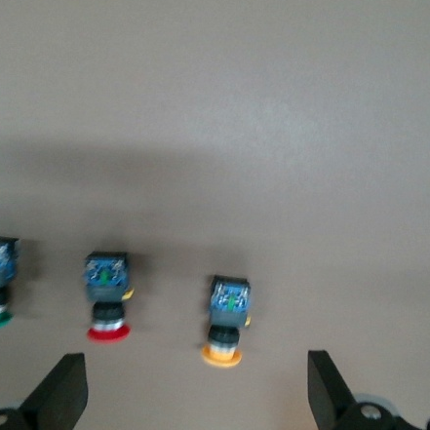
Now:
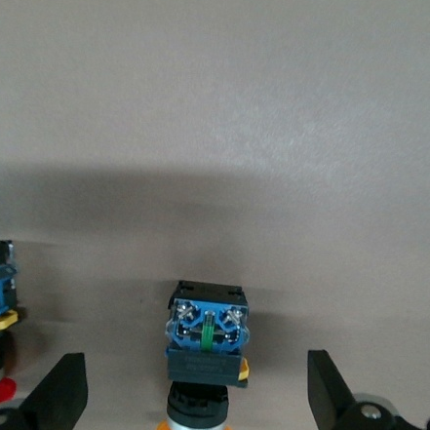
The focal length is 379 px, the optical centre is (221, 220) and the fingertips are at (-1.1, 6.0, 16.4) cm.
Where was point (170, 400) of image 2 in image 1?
[209, 333]
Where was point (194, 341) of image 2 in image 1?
[224, 306]
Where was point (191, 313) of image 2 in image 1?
[223, 292]
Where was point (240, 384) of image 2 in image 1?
[246, 327]
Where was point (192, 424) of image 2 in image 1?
[221, 346]
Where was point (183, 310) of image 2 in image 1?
[220, 290]
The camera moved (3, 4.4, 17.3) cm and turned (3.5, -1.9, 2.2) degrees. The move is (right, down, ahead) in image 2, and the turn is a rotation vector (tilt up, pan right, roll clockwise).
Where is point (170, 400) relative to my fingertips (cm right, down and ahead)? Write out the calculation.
In image 1: (209, 333)
Lens distortion: small
Corrected for the turn = (209, 333) rotated by (-3.5, 1.9, -2.2) degrees = (226, 359)
Shift in x = 226 - 170 = 56 px
Pixels from centre = 226 - 221 = 5 px
Depth = (focal length * move right - pixels from centre * move ahead) / shift = (379 * 3 - 5 * 17.3) / 56 = (1137 - 86.5) / 56 = 1050.5 / 56 = 18.8 cm
Right of the camera = (x - centre x) * depth / focal length = (170 - 221) * 18.8 / 379 = -2.5 cm
Down from the camera = (y - centre y) * depth / focal length = (400 - 220) * 18.8 / 379 = 8.9 cm
From the fingertips = (right, down, depth) - fingertips = (-2.5, 8.9, 18.8) - (-1.1, 6.0, 16.4) = (-1.4, 2.9, 2.4) cm
Would closing now pinch that exact spot? no
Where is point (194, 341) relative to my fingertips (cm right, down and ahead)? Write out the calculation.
In image 1: (224, 306)
Lens distortion: small
Corrected for the turn = (224, 306) rotated by (-3.5, 1.9, -2.2) degrees = (241, 330)
Shift in x = 241 - 194 = 47 px
Pixels from centre = 241 - 221 = 20 px
Depth = (focal length * move right - pixels from centre * move ahead) / shift = (379 * 3 - 20 * 17.3) / 47 = (1137 - 346) / 47 = 791 / 47 = 16.8 cm
Right of the camera = (x - centre x) * depth / focal length = (194 - 221) * 16.8 / 379 = -1.2 cm
Down from the camera = (y - centre y) * depth / focal length = (341 - 220) * 16.8 / 379 = 5.4 cm
From the fingertips = (right, down, depth) - fingertips = (-1.2, 5.4, 16.8) - (-1.1, 6.0, 16.4) = (-0.1, -0.6, 0.4) cm
Would closing now pinch that exact spot? maybe
